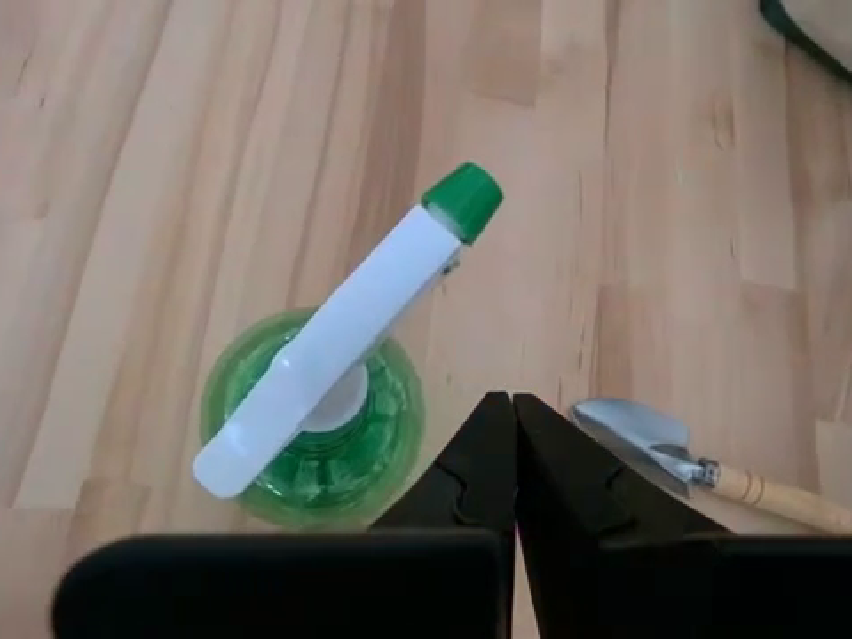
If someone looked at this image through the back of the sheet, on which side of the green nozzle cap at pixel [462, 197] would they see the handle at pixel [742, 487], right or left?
left
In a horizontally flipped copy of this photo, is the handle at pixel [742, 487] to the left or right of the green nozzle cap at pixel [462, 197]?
left
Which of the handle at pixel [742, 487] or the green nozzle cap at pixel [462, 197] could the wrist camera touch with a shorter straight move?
the green nozzle cap
